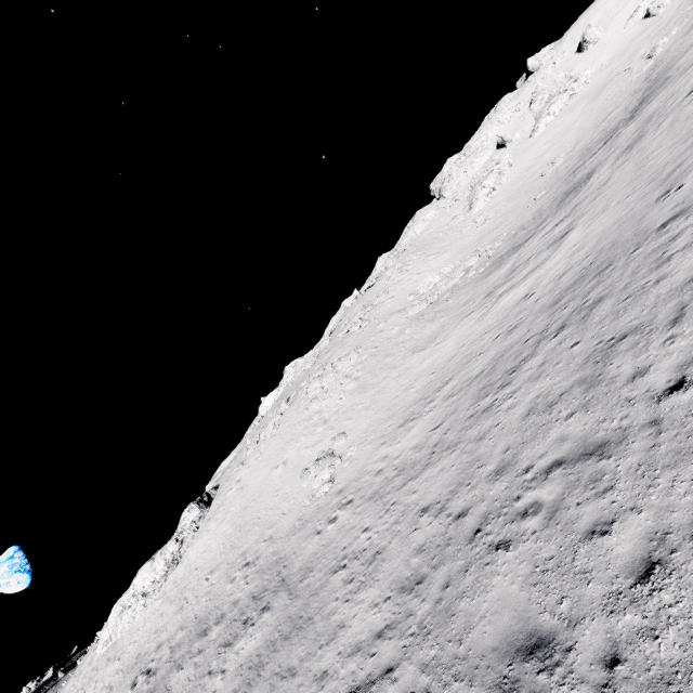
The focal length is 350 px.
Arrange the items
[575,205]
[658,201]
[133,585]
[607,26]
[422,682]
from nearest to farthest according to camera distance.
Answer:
[422,682], [658,201], [575,205], [133,585], [607,26]

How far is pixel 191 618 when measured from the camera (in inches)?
829

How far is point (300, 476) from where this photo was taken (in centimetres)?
2447

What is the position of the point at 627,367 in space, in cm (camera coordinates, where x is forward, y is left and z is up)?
(887, -719, -54)

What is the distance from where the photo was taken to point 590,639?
5309 mm

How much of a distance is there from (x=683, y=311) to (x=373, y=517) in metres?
12.3

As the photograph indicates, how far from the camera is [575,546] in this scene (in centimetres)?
657

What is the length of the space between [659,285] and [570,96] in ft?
179

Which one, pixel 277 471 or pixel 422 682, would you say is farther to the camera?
pixel 277 471

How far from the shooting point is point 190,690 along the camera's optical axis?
1509 cm

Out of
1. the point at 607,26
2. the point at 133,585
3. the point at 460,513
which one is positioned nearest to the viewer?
the point at 460,513

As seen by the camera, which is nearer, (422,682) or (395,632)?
(422,682)

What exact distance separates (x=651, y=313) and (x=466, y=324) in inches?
528

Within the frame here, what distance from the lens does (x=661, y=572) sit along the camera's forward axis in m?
5.20

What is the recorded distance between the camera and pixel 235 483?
34.7m

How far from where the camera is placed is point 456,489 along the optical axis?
1121cm

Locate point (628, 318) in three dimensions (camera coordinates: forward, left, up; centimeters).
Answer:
(1027, -836, 82)

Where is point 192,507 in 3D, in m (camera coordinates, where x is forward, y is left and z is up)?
(35.75, 15.92, -16.59)

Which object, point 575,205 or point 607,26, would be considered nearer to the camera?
point 575,205

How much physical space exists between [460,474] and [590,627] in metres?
6.21

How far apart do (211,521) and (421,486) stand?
27.5 meters

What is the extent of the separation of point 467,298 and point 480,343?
8.91 meters

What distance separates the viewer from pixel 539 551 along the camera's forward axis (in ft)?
23.3
